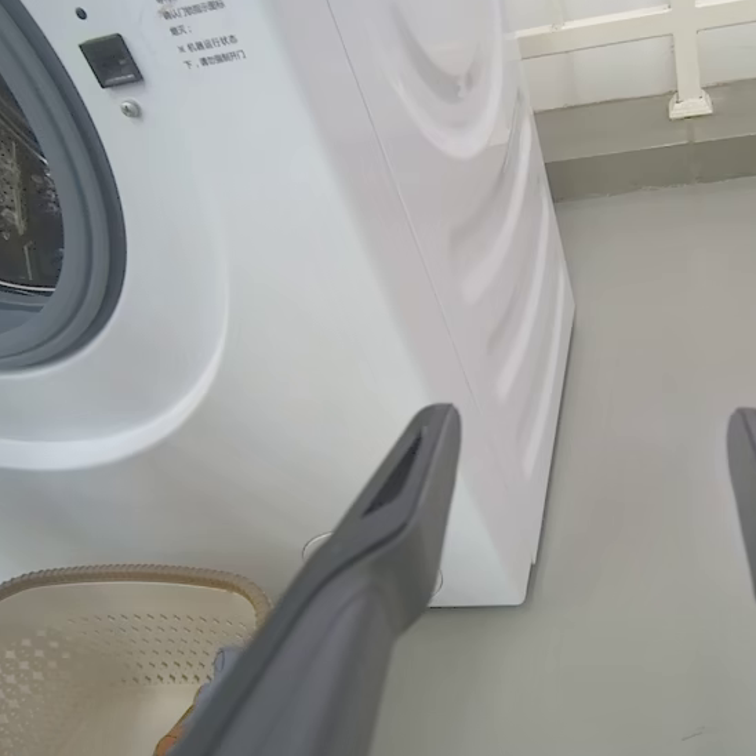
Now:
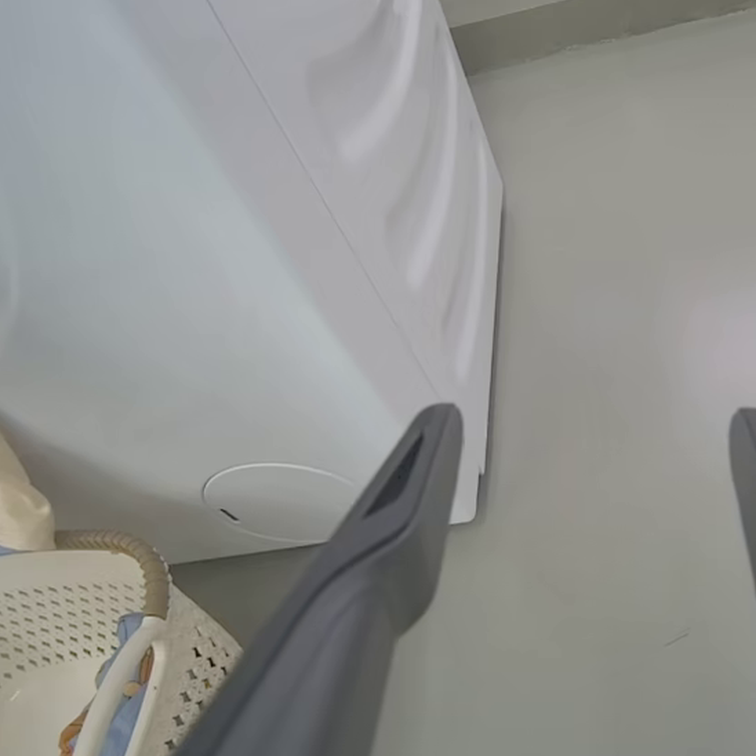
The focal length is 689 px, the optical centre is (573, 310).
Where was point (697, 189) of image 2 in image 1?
[747, 330]
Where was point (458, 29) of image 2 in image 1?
[551, 164]
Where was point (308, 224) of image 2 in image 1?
[436, 347]
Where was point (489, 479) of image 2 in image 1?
[538, 569]
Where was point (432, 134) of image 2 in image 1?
[526, 269]
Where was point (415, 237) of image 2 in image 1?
[505, 356]
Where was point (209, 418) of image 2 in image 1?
[326, 488]
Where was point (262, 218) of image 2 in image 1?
[409, 343]
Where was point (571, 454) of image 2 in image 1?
[613, 558]
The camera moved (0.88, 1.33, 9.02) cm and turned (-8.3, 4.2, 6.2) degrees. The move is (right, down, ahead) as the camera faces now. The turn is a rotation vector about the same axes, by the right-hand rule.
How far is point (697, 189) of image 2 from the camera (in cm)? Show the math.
Same point in image 1: (747, 330)
Lens distortion: small
Without the rotation = (747, 330) rotated by (8.3, -4.2, -6.2) degrees = (691, 214)
Parallax in y = 214 − 189 = 25 px
Pixels from centre = 214 − 310 = -96 px
Depth = (focal length × move down − pixels from centre × move ahead) ÷ parallax = (689 × 1.33 − (-96) × 9.02) ÷ 25 = (916.37 − (-865.92)) ÷ 25 = 1782.29 ÷ 25 = 71.3 cm
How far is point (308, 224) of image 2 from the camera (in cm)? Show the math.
Same point in image 1: (436, 347)
Lens distortion: small
Without the rotation = (436, 347) rotated by (8.3, -4.2, -6.2) degrees = (382, 265)
Parallax in x = 382 − 308 = 74 px
Pixels from centre = 382 − 573 = -191 px
Depth = (focal length × move right − pixels from centre × move ahead) ÷ parallax = (689 × 0.88 − (-191) × 9.02) ÷ 74 = (606.32 − (-1722.82)) ÷ 74 = 2329.14 ÷ 74 = 31.5 cm
